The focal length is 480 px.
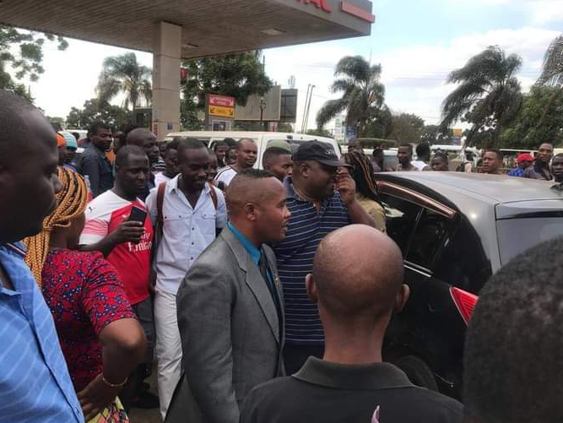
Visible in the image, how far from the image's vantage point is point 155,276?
11.0 feet

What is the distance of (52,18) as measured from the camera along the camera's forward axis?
1526cm

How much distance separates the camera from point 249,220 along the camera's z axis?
2.19 metres

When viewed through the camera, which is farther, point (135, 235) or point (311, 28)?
point (311, 28)

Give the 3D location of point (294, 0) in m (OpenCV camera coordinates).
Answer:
(0.35, -5.87, 13.30)

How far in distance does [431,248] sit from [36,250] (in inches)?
89.7

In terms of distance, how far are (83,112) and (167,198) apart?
57.7 meters

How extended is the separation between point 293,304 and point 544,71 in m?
16.6

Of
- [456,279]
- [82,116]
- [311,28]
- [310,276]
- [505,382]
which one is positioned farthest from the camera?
[82,116]

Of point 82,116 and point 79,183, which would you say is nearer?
point 79,183

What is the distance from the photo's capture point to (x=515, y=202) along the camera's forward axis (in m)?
2.74

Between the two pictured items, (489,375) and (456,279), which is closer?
(489,375)

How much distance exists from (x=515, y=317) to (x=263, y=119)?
3220 centimetres

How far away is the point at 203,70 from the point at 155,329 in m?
19.5

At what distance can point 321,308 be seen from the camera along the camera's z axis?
54.7 inches

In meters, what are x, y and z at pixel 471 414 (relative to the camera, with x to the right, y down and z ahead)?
(0.25, 0.26, 0.61)

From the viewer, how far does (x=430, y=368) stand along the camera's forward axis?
2.72 m

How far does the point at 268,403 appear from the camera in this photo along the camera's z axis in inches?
47.8

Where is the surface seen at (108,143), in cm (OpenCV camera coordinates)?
(-201, -78, 556)

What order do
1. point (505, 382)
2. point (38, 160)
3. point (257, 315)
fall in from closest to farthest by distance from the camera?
1. point (505, 382)
2. point (38, 160)
3. point (257, 315)

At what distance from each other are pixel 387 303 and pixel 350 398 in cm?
30

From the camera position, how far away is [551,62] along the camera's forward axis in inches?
620

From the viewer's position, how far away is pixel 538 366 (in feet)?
1.78
